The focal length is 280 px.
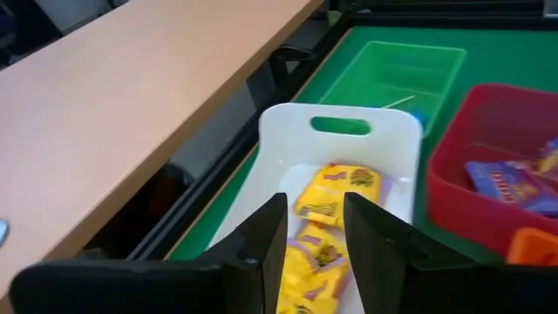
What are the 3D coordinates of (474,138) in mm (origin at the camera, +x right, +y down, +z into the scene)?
(195, -22, 283)

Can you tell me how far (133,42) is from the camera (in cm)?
66.6

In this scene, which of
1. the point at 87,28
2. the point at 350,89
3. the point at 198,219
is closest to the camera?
the point at 198,219

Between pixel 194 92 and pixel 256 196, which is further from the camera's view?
pixel 194 92

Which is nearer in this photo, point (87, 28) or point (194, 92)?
point (194, 92)

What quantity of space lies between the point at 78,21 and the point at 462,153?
14.274 feet

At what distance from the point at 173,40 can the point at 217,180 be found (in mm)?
438

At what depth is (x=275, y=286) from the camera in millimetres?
79

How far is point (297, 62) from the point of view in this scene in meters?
0.453

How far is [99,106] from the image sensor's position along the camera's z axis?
18.81 inches

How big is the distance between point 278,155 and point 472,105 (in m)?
0.184

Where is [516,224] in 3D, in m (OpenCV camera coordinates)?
(0.151, 0.041, 0.179)

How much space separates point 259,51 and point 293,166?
0.921 feet

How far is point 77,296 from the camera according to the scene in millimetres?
37

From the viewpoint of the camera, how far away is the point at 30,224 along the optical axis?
31.9 centimetres

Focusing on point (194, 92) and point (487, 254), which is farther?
point (194, 92)

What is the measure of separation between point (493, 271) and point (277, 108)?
240 millimetres

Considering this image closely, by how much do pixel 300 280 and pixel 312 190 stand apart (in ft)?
0.295

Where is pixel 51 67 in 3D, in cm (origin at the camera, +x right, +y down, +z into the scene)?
(-55.3, -22.2, 67.2)

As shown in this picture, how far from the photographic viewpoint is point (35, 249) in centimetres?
29.4

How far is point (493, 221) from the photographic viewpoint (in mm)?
190

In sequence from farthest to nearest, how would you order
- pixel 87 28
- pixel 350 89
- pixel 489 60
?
pixel 87 28 > pixel 489 60 > pixel 350 89

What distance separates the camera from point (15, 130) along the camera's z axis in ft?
1.604
